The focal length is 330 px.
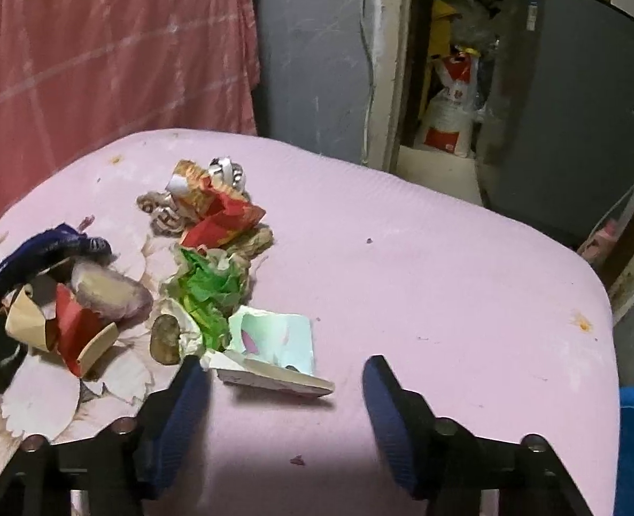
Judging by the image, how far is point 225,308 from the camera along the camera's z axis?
126 mm

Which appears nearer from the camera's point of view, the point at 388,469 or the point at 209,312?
the point at 388,469

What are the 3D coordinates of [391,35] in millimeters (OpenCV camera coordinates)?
(141, -388, 470)

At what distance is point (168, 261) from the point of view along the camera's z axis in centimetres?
16.5

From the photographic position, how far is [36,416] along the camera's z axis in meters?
0.08

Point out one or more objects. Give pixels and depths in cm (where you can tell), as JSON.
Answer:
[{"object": "pale green torn card", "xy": [279, 342], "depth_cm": 12.9}, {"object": "grey box", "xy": [573, 106]}, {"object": "pink checked cloth", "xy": [44, 54], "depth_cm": 18.2}, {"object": "red wrapper", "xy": [225, 219], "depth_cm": 15.4}]

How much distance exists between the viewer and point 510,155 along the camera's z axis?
843mm

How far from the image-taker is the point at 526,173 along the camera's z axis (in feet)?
2.76

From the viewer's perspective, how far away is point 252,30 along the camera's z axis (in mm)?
464

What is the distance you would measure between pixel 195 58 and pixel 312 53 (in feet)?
0.81

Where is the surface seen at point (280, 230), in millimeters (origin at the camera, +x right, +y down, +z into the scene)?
(-20, -15, 183)

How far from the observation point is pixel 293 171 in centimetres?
23.0

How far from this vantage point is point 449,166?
4.253 ft

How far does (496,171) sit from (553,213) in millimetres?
240

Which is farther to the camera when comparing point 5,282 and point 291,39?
point 291,39

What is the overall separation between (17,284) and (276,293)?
124 mm

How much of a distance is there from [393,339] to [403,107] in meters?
0.65

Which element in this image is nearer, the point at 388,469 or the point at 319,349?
the point at 388,469
